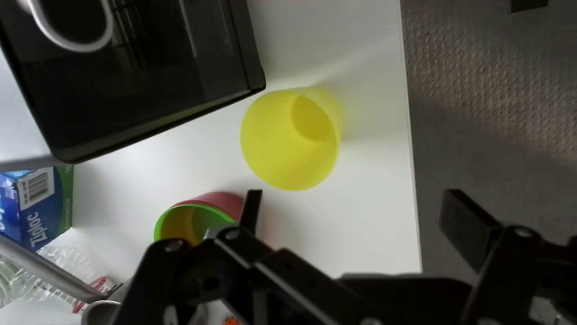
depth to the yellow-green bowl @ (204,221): 40 cm
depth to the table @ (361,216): 34 cm
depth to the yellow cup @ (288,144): 31 cm
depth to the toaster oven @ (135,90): 18 cm
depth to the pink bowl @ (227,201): 35 cm
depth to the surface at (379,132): 30 cm
